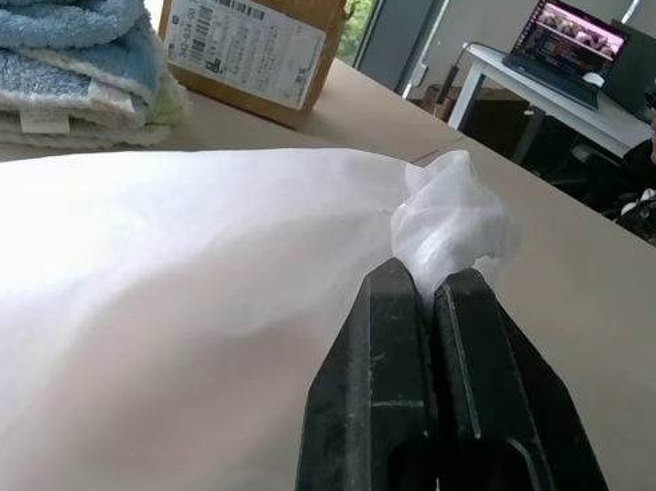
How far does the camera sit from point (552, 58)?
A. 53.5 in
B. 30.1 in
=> A
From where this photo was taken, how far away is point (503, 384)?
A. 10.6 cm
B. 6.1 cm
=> B
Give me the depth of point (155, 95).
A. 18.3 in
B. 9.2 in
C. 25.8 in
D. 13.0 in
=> D
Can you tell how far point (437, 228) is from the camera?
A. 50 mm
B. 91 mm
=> B
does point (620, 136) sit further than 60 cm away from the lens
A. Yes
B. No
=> A
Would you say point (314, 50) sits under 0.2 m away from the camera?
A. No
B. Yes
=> A
